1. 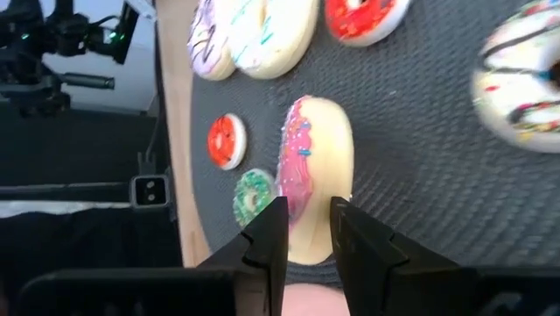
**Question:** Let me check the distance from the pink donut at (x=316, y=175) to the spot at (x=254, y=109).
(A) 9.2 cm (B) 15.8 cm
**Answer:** (B) 15.8 cm

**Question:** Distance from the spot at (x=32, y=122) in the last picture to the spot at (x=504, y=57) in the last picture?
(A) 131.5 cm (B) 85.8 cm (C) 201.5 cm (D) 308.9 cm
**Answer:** (C) 201.5 cm

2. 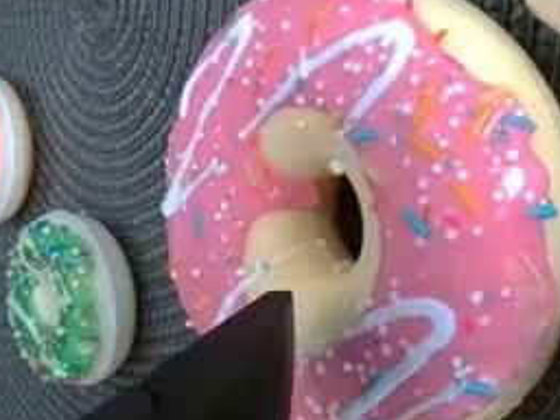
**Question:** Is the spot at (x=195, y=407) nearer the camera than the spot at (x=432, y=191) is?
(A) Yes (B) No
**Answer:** (A) Yes

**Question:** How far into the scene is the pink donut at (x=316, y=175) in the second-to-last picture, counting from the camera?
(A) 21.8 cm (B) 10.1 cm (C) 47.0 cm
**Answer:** (B) 10.1 cm

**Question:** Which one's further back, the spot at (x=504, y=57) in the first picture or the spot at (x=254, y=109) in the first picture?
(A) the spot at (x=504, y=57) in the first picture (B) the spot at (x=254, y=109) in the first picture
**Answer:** (B) the spot at (x=254, y=109) in the first picture

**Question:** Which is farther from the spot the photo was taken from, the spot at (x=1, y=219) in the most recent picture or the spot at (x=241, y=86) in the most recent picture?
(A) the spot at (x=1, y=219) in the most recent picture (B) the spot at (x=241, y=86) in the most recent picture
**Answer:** (A) the spot at (x=1, y=219) in the most recent picture

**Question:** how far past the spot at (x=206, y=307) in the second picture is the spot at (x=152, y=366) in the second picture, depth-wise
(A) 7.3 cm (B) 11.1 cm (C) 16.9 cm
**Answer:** (A) 7.3 cm

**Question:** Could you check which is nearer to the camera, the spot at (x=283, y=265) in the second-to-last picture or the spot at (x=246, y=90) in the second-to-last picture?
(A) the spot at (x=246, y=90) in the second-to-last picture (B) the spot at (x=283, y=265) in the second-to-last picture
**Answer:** (B) the spot at (x=283, y=265) in the second-to-last picture

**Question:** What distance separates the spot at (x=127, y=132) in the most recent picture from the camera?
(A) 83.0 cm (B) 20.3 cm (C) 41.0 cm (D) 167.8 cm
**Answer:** (B) 20.3 cm

